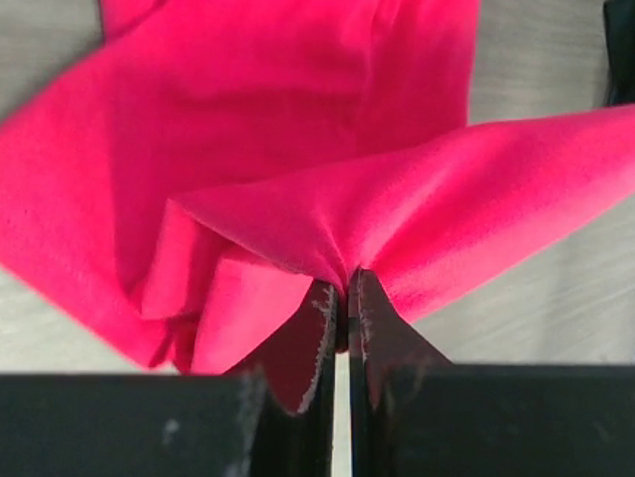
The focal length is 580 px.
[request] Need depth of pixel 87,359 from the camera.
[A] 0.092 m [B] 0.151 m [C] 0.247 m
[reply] [C]
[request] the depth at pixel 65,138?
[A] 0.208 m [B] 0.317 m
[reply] [A]
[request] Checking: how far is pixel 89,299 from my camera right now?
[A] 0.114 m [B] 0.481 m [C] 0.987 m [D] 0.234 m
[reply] [D]
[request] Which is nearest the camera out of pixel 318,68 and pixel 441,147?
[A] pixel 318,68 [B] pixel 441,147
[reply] [B]
